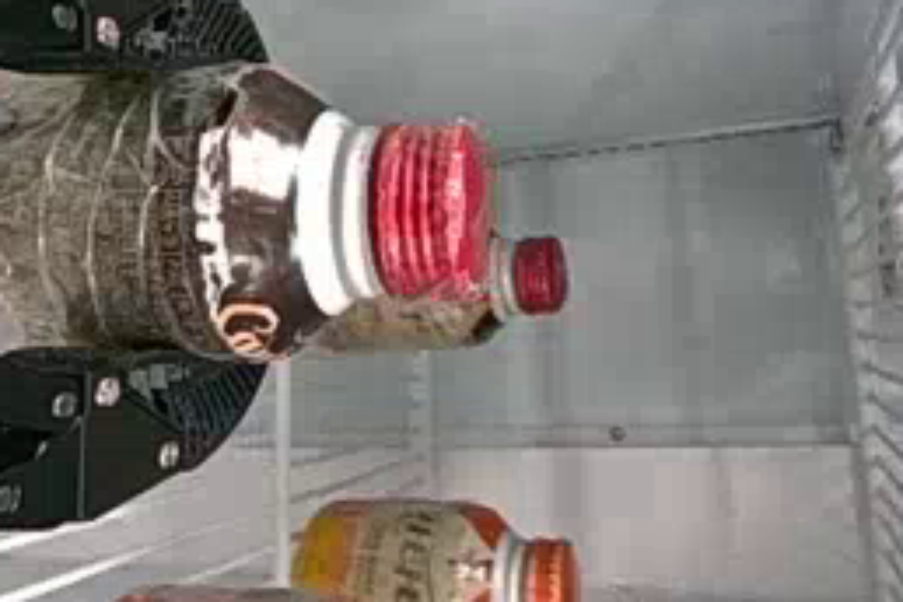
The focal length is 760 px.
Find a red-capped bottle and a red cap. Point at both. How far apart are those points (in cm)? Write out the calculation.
Red-capped bottle: at (390, 323), depth ≈ 36.5 cm
Red cap: at (540, 260), depth ≈ 35.8 cm
Offset in the image plane ≈ 7.8 cm
Depth offset = 36.5 - 35.8 = 0.7 cm
Distance = √(offset in the image plane² + depth offset²) = √(7.8² + 0.7²) = 7.8 cm
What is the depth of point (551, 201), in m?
0.524
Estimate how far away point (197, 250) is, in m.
0.127
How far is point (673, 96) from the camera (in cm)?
40.3
